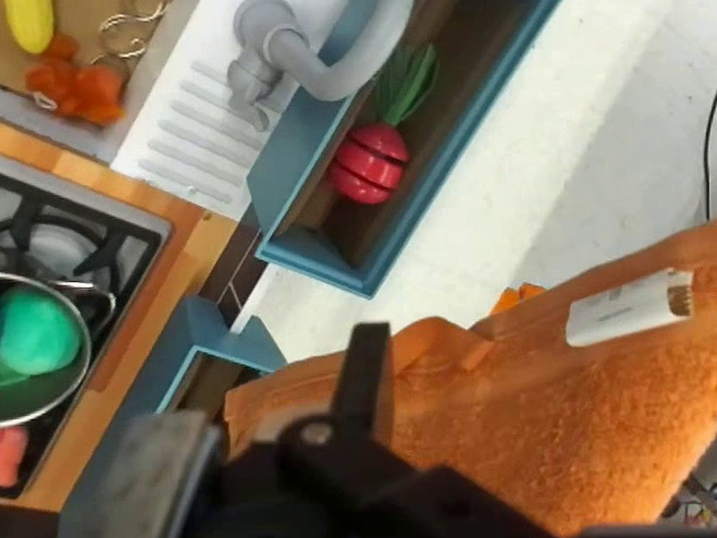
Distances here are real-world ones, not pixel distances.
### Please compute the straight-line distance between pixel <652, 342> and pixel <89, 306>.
50.6 cm.

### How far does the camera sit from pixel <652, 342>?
25.0 cm.

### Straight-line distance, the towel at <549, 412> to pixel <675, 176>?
155.6 cm.

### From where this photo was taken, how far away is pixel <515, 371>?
30.6 cm.

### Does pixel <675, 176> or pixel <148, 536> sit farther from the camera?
Pixel <675, 176>.

